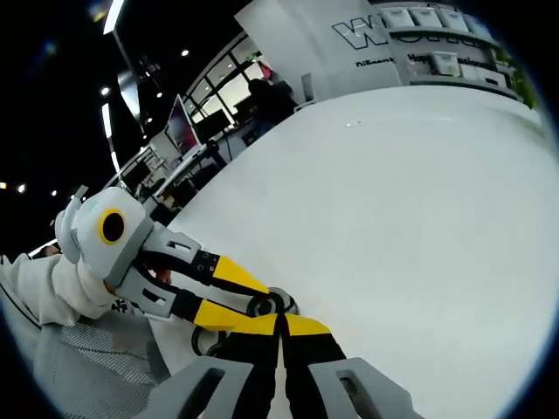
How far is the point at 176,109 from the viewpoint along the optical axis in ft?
1.760

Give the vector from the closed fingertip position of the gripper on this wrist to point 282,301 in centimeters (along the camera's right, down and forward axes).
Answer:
(-0.3, 0.1, 1.1)

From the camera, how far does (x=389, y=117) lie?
0.349 meters

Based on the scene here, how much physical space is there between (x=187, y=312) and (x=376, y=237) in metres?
0.175

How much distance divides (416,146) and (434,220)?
0.168 m

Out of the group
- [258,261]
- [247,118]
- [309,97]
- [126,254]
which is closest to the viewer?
[126,254]

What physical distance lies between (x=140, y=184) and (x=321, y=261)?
11.540ft

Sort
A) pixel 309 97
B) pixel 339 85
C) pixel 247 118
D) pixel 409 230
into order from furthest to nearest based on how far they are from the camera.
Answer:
1. pixel 247 118
2. pixel 309 97
3. pixel 339 85
4. pixel 409 230

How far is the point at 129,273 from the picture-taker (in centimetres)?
11.6

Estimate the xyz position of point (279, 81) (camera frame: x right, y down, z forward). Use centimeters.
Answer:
(-3.1, -170.4, 175.7)

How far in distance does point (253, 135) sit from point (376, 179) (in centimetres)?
192.6

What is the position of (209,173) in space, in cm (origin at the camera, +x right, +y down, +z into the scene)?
(-93.2, -63.6, 219.4)

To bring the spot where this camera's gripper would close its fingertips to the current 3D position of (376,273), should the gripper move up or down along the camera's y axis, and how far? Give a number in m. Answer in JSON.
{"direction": "up", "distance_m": 0.020}

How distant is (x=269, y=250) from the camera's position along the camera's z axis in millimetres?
215

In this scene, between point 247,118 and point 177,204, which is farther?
point 177,204

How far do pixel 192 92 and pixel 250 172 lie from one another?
4.201 metres

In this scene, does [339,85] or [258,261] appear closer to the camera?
[258,261]

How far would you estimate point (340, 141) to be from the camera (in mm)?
354

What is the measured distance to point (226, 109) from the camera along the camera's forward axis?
9.931ft

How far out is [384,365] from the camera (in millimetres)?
79

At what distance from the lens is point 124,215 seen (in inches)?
4.39

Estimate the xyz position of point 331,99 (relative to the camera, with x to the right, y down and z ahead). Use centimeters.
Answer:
(29.0, -71.5, 87.6)

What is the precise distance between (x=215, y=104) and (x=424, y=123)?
154.57 inches

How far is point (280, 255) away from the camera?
0.201 metres

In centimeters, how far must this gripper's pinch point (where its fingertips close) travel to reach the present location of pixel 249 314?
3.4

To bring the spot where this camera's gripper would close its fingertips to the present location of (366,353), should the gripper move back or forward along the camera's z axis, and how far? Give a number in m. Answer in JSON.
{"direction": "back", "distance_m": 0.034}

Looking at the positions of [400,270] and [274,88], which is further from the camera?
[274,88]
